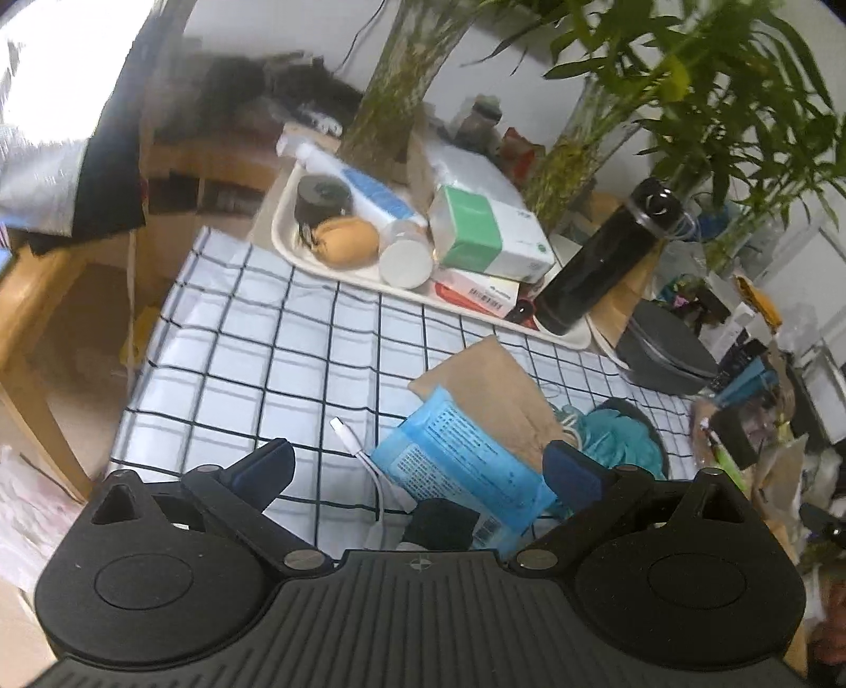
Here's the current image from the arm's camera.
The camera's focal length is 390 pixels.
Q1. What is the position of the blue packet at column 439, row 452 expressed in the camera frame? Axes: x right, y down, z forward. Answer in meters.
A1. [0.014, 0.073, 0.283]

